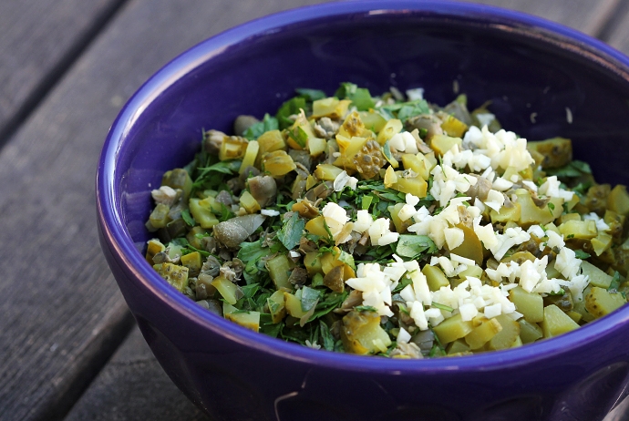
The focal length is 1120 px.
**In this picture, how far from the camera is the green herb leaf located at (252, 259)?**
About 26.7 cm

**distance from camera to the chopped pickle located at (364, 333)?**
About 24.4 cm

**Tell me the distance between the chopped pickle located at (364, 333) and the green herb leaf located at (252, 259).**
About 3.8 cm

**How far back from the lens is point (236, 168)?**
About 29.4 cm

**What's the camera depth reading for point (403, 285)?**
About 25.2 cm

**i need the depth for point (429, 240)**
About 26.1 cm

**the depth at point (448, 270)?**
About 25.6 cm

